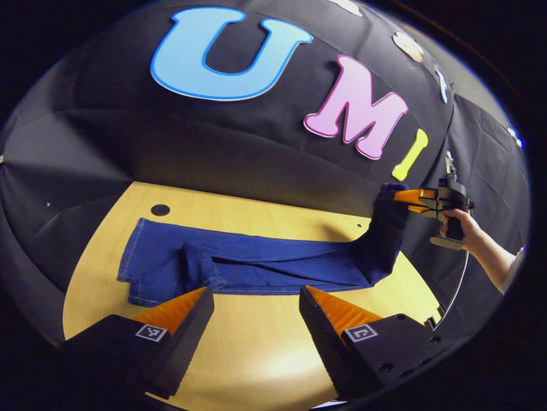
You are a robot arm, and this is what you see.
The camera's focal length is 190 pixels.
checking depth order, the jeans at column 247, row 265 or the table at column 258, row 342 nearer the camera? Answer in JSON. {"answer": "table"}
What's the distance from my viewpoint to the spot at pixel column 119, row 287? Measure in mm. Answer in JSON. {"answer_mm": 209}
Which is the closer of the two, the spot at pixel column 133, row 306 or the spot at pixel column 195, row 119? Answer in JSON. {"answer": "spot at pixel column 133, row 306"}
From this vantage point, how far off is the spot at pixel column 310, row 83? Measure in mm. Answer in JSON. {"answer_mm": 353}
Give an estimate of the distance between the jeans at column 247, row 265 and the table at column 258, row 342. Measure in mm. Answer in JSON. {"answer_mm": 194}
